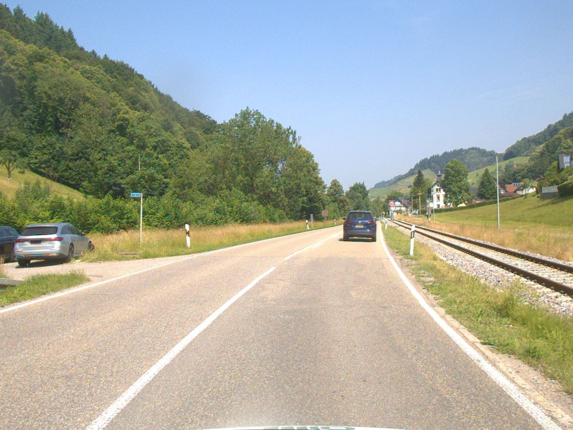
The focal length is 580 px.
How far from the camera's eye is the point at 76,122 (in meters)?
73.8

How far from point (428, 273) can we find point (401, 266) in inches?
85.2

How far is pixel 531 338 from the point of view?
7461 millimetres

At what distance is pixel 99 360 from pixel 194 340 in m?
1.34

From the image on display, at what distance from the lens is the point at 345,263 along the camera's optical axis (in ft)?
60.2

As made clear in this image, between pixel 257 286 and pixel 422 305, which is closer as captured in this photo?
pixel 422 305

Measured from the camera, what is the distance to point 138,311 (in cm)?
924

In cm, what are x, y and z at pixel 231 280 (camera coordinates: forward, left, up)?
(1397, 133, -150)

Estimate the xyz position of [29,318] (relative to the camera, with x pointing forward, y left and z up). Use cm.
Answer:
(851, 380, -146)

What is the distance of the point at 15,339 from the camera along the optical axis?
7288 mm

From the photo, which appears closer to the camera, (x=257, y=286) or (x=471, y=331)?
(x=471, y=331)

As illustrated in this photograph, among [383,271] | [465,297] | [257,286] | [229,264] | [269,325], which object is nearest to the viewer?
[269,325]

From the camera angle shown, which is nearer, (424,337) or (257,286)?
(424,337)

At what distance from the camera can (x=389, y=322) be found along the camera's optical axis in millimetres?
8438

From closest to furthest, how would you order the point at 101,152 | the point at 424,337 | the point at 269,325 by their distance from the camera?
1. the point at 424,337
2. the point at 269,325
3. the point at 101,152

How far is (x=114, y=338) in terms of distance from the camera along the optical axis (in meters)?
7.28

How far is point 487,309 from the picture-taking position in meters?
9.46

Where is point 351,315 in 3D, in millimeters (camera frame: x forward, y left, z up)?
(9143, -1018, -1506)

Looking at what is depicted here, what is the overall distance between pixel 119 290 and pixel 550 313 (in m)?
8.16

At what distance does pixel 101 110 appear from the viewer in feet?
239

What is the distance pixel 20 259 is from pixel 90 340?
15.1 m

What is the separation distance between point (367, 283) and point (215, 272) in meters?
4.50

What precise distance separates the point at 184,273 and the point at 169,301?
5.12m
